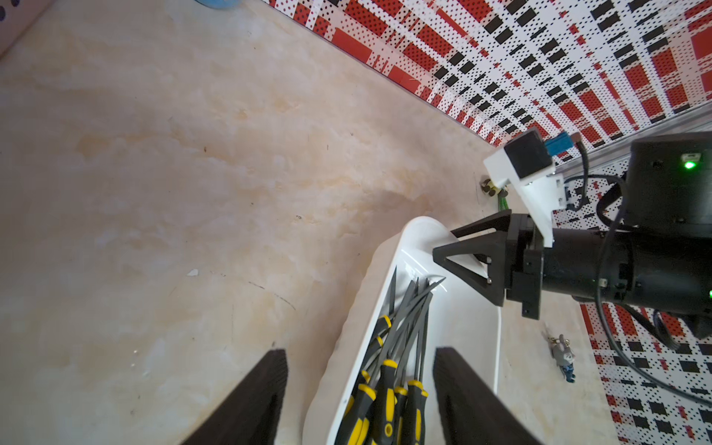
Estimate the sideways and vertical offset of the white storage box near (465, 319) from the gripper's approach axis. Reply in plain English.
It's 5.1 in to the right and 6.0 in down in the gripper's frame.
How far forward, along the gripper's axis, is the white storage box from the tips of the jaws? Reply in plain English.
About 6.3 in, forward only.
